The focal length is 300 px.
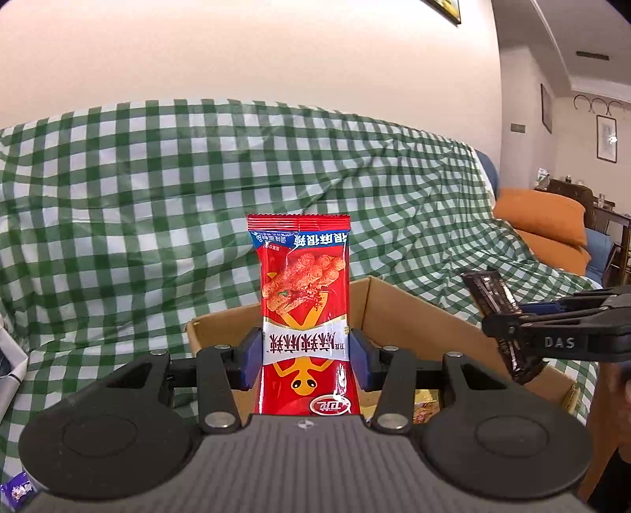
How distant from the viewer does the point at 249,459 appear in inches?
1.92

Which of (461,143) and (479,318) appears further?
(461,143)

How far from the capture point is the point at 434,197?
89.3cm

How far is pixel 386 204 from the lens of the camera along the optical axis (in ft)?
2.549

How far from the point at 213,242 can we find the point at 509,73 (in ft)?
10.703

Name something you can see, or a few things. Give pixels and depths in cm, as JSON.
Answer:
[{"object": "bar", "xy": [493, 300], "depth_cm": 21.3}, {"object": "orange cushion", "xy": [540, 228], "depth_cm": 94.6}]

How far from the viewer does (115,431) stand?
1.89 inches

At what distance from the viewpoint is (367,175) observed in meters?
0.744

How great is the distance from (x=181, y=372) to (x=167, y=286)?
0.446 meters

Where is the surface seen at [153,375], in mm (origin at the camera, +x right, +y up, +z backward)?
(-45, -33, -73)

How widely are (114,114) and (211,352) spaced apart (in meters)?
0.571

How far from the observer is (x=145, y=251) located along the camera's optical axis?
0.458 m

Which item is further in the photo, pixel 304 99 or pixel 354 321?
pixel 304 99

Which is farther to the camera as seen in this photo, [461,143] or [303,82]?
[461,143]

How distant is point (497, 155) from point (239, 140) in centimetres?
177.3

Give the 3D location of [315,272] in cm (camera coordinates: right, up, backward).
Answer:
(0.4, -0.5, -16.2)

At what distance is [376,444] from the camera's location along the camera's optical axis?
53mm

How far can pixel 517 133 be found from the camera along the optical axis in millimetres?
2174
